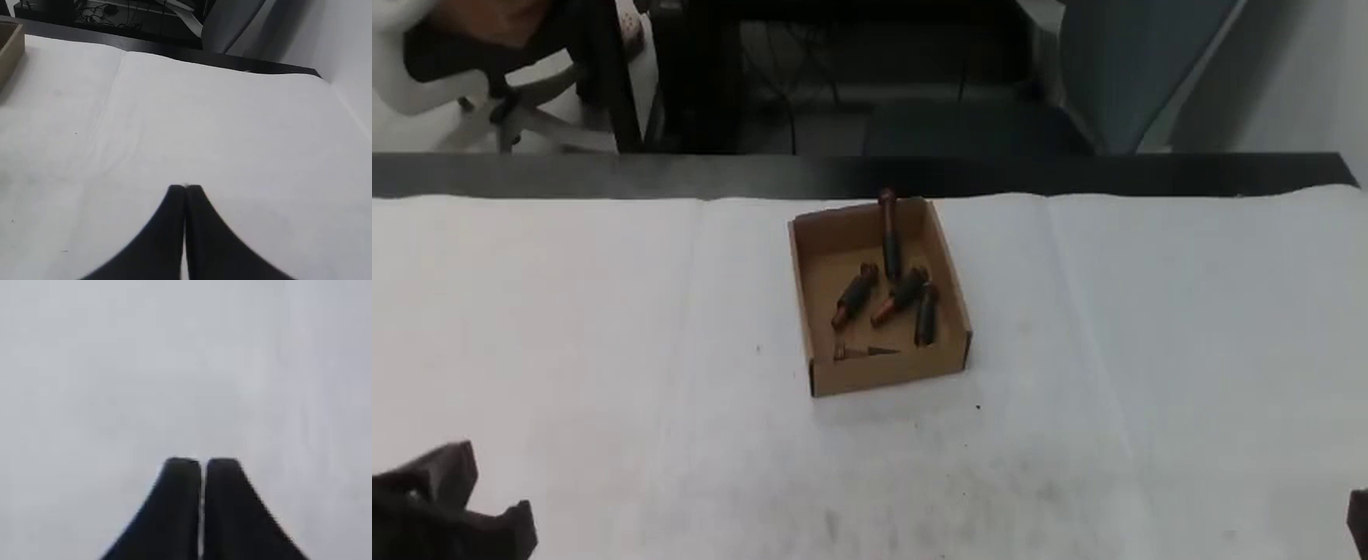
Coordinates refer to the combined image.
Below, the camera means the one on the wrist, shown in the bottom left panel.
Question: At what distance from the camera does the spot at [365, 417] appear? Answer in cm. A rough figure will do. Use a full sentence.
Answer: The camera is separated from the spot at [365, 417] by 33 cm.

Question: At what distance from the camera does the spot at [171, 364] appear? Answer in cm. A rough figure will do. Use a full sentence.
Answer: The camera is separated from the spot at [171, 364] by 33 cm.

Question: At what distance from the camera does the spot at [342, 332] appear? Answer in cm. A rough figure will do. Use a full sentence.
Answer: The camera is separated from the spot at [342, 332] by 37 cm.

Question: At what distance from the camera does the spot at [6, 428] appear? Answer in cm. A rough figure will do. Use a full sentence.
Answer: The camera is separated from the spot at [6, 428] by 29 cm.

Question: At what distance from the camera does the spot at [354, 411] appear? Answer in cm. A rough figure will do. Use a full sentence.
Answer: The camera is separated from the spot at [354, 411] by 33 cm.

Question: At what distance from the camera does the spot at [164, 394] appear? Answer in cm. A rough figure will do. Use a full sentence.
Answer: The camera is separated from the spot at [164, 394] by 32 cm.

